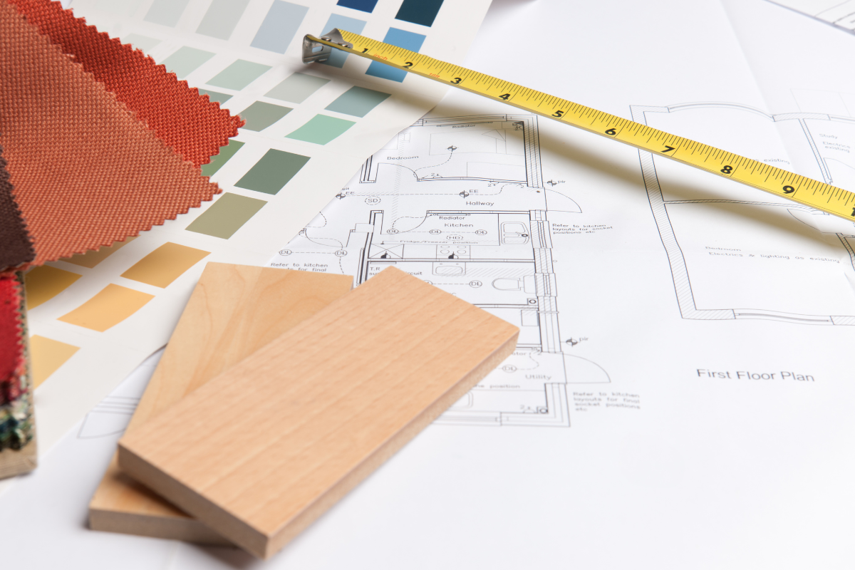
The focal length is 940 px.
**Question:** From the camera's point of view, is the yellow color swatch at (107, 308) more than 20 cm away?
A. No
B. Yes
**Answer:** B.

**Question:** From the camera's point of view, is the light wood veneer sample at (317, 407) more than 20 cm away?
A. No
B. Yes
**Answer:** B.

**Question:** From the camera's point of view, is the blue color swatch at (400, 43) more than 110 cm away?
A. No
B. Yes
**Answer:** A.

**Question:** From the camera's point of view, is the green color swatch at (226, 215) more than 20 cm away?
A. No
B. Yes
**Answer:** B.

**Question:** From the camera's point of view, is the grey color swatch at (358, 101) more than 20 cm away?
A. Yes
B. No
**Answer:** A.

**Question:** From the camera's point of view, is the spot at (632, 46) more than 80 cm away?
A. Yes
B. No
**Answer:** B.

